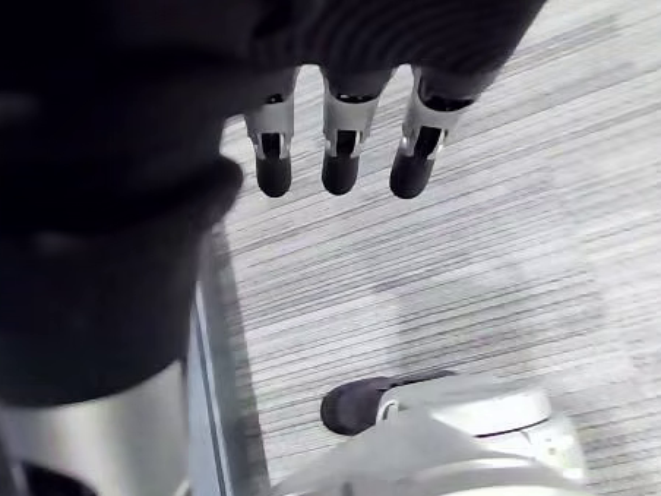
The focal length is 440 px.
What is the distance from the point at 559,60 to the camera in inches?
25.48

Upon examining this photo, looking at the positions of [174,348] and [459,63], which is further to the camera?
[459,63]

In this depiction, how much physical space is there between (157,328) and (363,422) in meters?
0.471

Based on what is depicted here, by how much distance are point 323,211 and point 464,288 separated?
21.5cm

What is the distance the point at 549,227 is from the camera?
0.592 m

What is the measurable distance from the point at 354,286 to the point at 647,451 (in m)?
0.363

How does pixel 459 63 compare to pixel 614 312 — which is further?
pixel 614 312

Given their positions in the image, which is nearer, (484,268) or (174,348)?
(174,348)

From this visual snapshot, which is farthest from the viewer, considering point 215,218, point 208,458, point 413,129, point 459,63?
point 208,458

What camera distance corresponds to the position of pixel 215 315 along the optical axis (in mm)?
628

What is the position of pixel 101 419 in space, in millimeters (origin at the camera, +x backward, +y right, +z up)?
(-59, -33, -25)

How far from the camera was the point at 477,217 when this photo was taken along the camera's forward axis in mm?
608

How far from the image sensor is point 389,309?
59.3 centimetres

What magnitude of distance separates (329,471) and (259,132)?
0.151 metres

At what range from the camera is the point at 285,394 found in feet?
1.916

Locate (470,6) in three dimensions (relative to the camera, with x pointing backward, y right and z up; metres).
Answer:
(-0.075, 0.021, 0.038)

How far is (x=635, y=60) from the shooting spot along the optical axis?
63.1 centimetres

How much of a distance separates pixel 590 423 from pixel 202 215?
0.590 meters

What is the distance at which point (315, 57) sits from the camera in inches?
3.22

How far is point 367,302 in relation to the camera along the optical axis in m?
0.601

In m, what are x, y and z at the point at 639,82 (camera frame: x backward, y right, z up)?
(-0.622, 0.384, 0.206)

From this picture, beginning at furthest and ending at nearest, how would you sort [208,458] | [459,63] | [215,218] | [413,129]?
[208,458]
[413,129]
[459,63]
[215,218]
